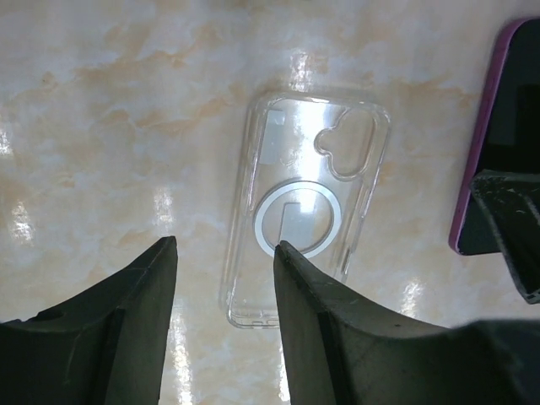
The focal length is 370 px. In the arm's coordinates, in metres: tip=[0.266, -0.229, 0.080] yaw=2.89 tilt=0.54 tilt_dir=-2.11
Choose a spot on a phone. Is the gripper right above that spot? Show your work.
Phone: pixel (522, 138)
Going straight down, the gripper lands at: (202, 196)
Gap right in the picture ~ 0.195 m
Gap up in the picture ~ 0.029 m
Picture right, in the arm's axes = (cos(yaw), sin(yaw)) = (cos(2.89), sin(2.89)) = (-0.969, 0.249)
Picture up, in the arm's axes = (-sin(yaw), cos(yaw)) = (-0.249, -0.969)
Move = gap right * picture right + gap up * picture up = 0.195 * (-0.969, 0.249) + 0.029 * (-0.249, -0.969) = (-0.196, 0.020) m
Target = tip + move = (0.266, -0.229) + (-0.196, 0.020) = (0.070, -0.209) m
Length of the move = sqrt((-0.196)**2 + 0.020**2) = 0.197 m
Lined up (within 0.02 m)? 0.197 >= 0.02, so no
